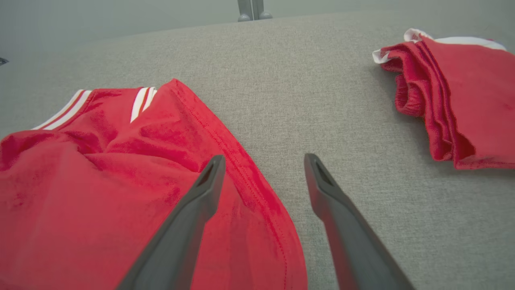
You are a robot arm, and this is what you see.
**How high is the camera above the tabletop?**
183 millimeters

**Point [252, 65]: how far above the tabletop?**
0 millimeters

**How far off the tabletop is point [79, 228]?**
38 millimeters

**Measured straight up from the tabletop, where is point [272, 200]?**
20 millimeters

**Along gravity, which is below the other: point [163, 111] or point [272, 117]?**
point [272, 117]

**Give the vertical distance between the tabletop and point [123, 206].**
39 millimeters

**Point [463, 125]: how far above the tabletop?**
42 millimeters

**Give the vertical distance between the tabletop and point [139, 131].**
37 millimeters

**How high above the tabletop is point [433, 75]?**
49 millimeters

